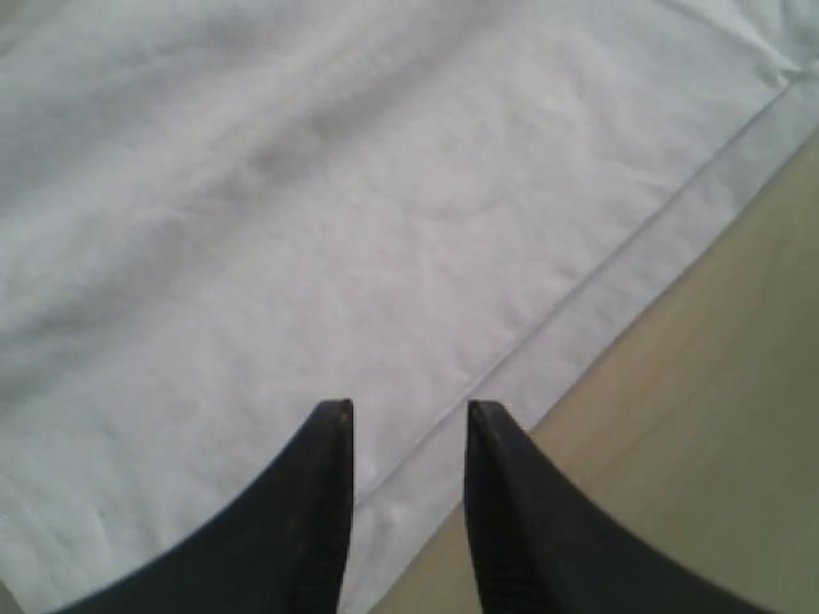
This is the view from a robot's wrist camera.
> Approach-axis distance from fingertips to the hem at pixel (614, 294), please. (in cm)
The approach-axis offset between the TCP and the hem at pixel (614, 294) is 8.4 cm.
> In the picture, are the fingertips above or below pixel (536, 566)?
The fingertips appear above pixel (536, 566) in the picture.
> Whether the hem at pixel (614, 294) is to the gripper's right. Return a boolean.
true
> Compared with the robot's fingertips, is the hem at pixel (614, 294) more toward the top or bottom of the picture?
The hem at pixel (614, 294) is nearer the top of the picture than the robot's fingertips.
